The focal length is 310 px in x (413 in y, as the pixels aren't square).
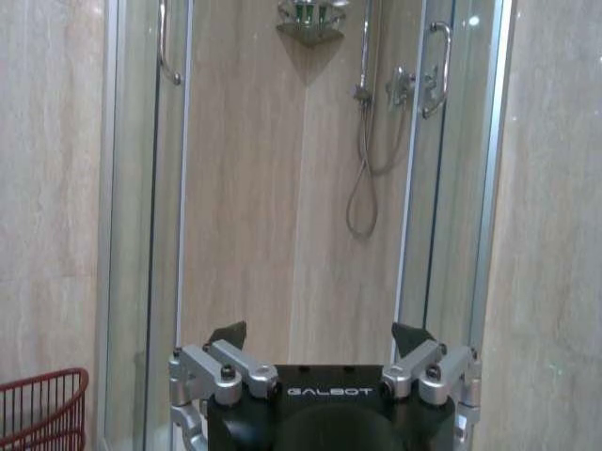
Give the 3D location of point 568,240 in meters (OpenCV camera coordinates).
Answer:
(0.686, 0.025, 0.794)

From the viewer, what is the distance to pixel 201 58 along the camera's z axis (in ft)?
3.684

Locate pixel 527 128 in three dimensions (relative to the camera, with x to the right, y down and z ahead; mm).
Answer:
(624, -209, 857)

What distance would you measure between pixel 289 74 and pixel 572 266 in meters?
1.154

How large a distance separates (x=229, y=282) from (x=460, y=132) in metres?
0.960

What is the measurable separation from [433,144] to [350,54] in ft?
2.527

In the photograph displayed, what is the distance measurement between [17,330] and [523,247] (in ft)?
4.668

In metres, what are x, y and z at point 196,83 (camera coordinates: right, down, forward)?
(-0.379, -0.378, 1.066)

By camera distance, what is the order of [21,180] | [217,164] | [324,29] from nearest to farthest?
[21,180] < [217,164] < [324,29]

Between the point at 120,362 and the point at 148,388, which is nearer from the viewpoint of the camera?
the point at 148,388

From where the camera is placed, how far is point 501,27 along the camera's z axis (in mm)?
859

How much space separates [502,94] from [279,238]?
965 millimetres

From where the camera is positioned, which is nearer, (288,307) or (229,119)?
(229,119)

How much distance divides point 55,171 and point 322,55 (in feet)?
3.488

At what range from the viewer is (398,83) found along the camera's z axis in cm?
113.3

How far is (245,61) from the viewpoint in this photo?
1.249 m

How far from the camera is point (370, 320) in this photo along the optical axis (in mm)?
1198

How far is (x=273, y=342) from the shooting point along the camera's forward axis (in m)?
1.511

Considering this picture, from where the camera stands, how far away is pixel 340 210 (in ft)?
4.280

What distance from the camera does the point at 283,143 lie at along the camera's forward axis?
1.427 m

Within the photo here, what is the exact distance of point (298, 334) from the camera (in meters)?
1.458

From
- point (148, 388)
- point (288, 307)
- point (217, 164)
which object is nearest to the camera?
point (148, 388)

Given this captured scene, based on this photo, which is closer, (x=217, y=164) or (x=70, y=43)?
(x=70, y=43)
